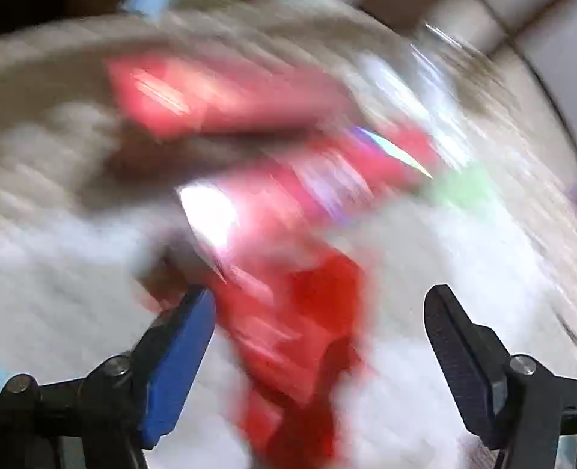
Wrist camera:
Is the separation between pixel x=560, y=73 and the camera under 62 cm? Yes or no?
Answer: no
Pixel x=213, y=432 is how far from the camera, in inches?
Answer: 5
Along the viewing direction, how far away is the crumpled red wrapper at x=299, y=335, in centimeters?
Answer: 15
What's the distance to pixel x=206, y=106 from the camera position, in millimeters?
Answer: 114
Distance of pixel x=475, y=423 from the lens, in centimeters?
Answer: 7
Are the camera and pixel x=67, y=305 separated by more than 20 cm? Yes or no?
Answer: no
